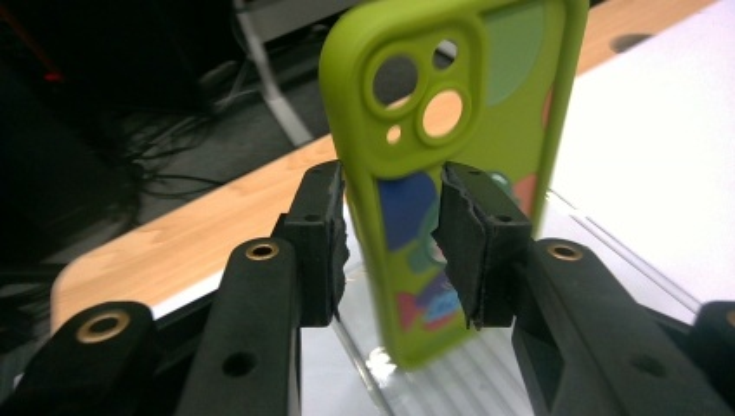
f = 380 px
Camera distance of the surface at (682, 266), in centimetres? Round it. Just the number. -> 20
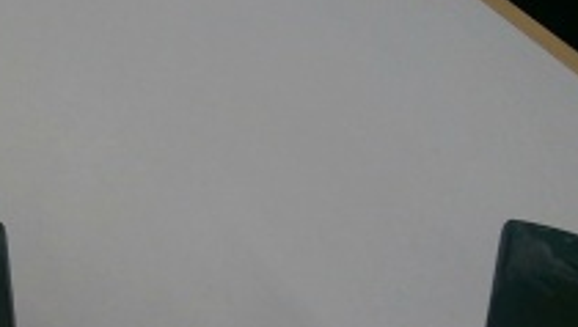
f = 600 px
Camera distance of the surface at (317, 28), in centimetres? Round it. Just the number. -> 31
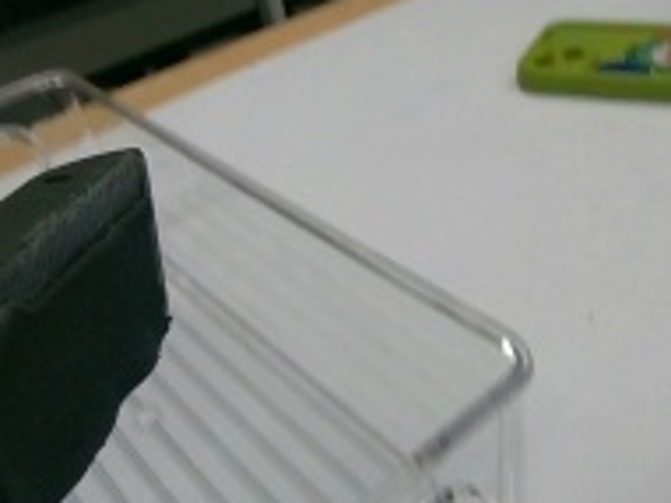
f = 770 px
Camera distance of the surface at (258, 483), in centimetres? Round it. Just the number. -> 23
